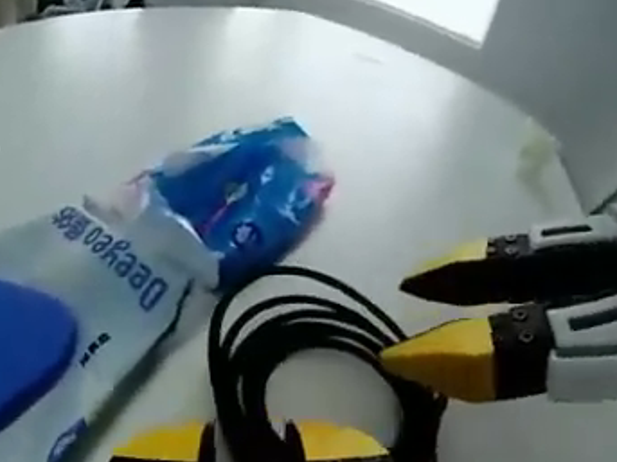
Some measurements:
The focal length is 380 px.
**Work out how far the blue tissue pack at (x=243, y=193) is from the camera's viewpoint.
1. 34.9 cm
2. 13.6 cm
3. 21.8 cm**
3

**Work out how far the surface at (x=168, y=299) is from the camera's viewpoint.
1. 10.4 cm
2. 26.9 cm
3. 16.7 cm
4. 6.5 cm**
3

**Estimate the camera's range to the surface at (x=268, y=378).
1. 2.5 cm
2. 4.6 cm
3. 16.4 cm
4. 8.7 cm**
3

